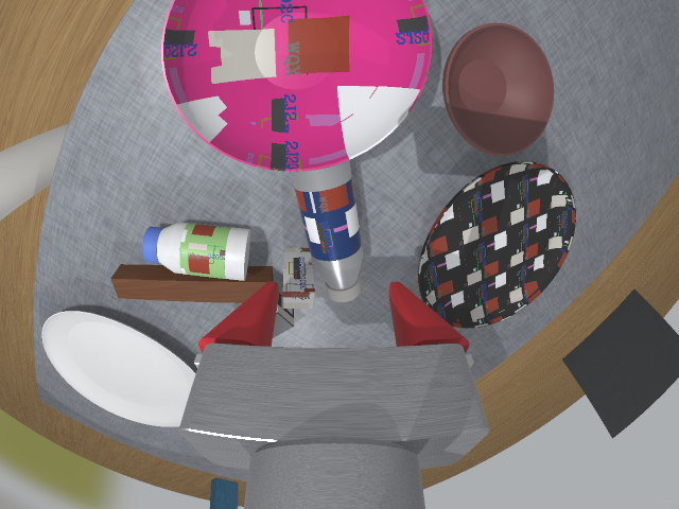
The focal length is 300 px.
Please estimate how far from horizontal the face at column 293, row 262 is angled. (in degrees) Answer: roughly 90°
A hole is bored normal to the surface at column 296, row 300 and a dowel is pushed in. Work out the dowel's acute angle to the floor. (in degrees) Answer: roughly 90°
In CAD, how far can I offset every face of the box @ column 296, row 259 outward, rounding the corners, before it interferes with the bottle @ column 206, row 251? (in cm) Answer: roughly 3.0 centimeters
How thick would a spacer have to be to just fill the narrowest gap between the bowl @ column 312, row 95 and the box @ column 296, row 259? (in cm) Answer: roughly 8.7 centimeters
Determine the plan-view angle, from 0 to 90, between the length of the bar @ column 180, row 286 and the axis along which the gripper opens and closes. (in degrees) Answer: roughly 5°
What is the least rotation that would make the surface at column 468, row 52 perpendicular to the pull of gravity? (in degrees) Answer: roughly 38°
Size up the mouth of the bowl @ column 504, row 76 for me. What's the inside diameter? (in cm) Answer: roughly 10.0 centimeters
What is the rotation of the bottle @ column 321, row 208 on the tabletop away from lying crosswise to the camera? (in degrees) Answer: roughly 81°
